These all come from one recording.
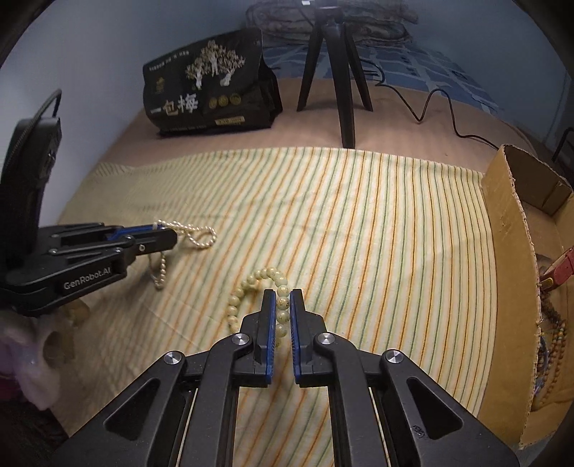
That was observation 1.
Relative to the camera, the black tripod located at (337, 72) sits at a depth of seven inches.
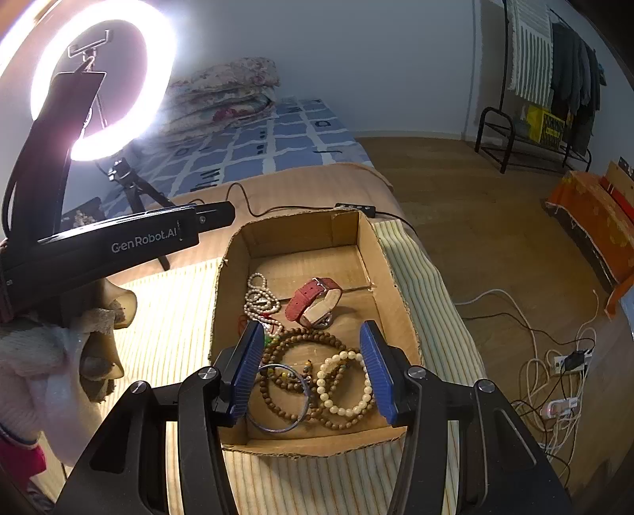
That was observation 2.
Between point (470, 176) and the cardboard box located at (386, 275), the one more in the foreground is the cardboard box located at (386, 275).
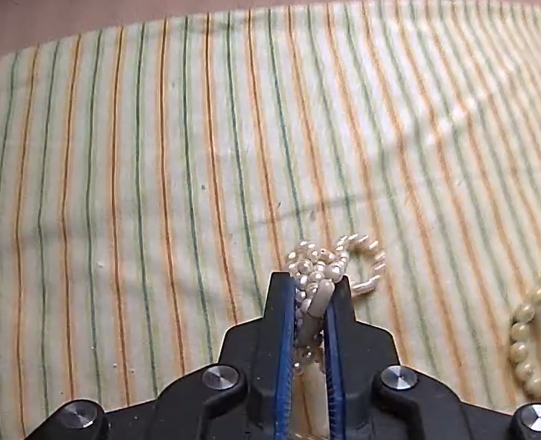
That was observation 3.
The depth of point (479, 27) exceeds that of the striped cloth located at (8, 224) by three inches.
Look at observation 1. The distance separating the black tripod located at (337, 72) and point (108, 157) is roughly twenty inches.
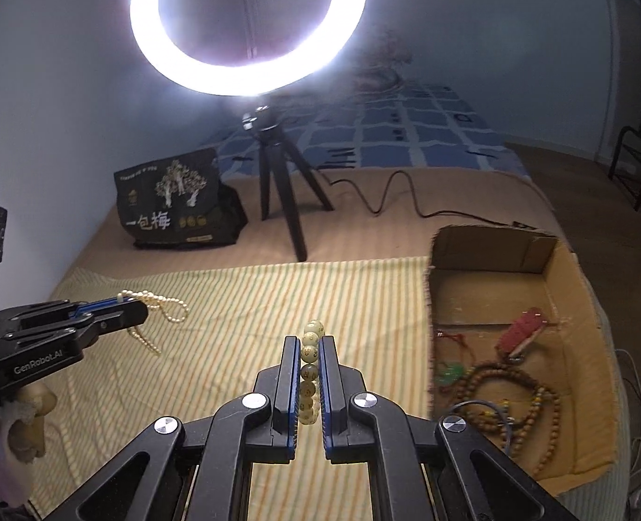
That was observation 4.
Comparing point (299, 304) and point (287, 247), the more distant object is point (287, 247).
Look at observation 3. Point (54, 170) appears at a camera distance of six inches.
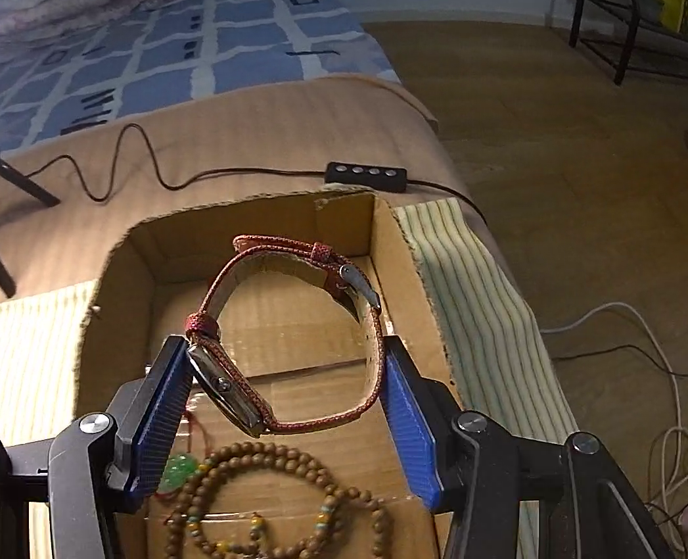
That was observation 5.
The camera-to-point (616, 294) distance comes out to twenty-five inches.
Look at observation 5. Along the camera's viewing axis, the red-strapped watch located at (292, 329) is ten inches out.
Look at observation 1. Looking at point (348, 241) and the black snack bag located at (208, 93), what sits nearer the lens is point (348, 241).
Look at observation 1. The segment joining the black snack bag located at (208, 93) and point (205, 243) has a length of nine inches.
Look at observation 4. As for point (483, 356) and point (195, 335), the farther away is point (195, 335).
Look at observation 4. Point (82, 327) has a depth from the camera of five inches.
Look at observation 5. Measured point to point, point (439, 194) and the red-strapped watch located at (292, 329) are seven inches apart.
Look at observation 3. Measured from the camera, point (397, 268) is six inches away.
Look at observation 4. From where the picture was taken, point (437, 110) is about thirty-three inches away.
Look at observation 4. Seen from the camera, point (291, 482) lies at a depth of seven inches.
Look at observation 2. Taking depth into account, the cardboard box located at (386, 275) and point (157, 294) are thirteen inches apart.
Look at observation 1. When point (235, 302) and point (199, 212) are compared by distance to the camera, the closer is point (235, 302).
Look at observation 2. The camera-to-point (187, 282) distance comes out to thirteen inches.
